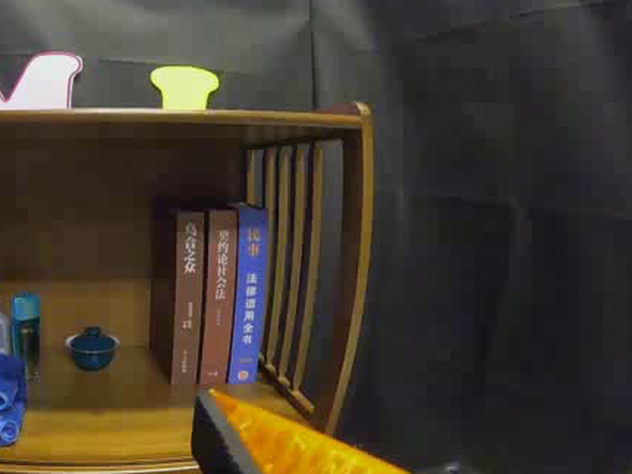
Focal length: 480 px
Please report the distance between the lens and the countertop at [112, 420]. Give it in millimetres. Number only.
493
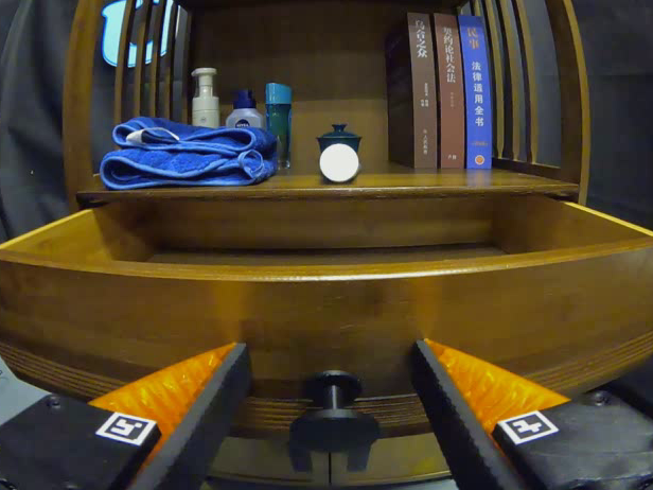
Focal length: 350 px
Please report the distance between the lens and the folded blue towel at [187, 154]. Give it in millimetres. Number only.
324
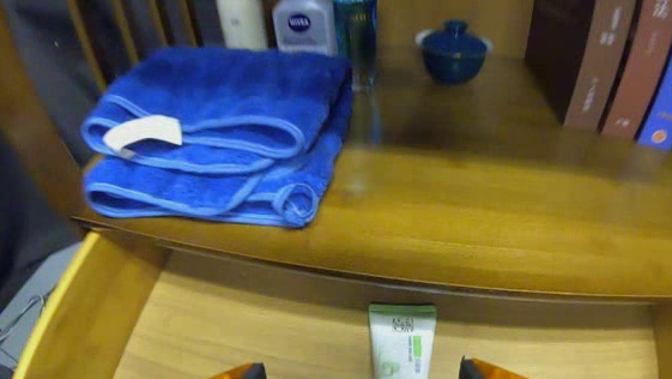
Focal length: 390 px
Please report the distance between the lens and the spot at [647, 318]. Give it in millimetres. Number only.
256
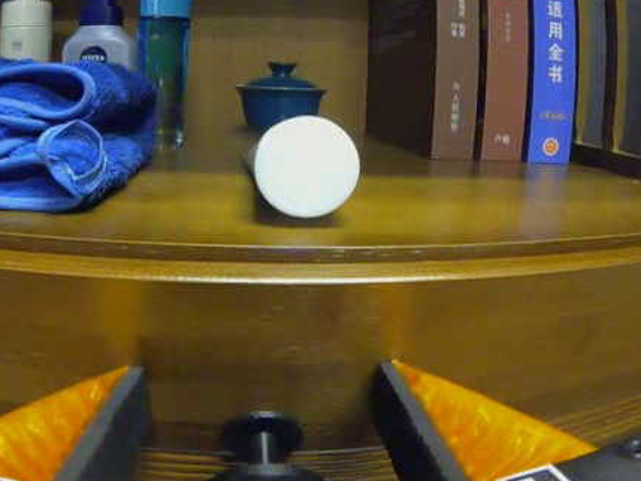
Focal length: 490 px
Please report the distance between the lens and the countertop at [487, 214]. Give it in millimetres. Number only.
192
